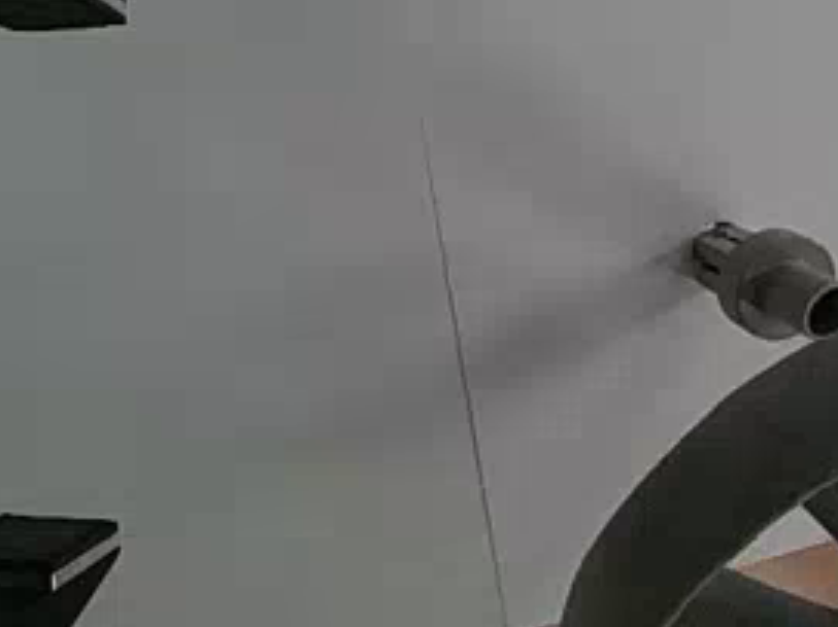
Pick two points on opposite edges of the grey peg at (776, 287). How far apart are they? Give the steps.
Actual size ~ 6.6 cm
Edge pixels: (776, 230), (776, 338)
Apparent size = 338 - 230 = 108 px
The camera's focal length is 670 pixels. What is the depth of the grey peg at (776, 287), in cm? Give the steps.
Depth = focal length * actual size / apparent size = 670 * 6.6 / 108 = 40.9 cm
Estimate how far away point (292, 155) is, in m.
0.411
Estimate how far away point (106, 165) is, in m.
0.395
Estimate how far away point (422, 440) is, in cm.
47.7
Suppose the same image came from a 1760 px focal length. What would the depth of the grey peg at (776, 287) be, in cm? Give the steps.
Depth = focal length * actual size / apparent size = 1760 * 6.6 / 108 = 107.6 cm
